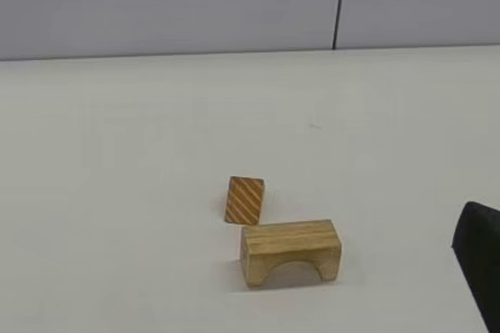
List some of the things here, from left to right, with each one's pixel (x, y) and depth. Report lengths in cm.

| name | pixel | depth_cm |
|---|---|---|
| small brown wooden block | [244, 202] | 51.4 |
| small brown wooden block | [264, 248] | 44.9 |

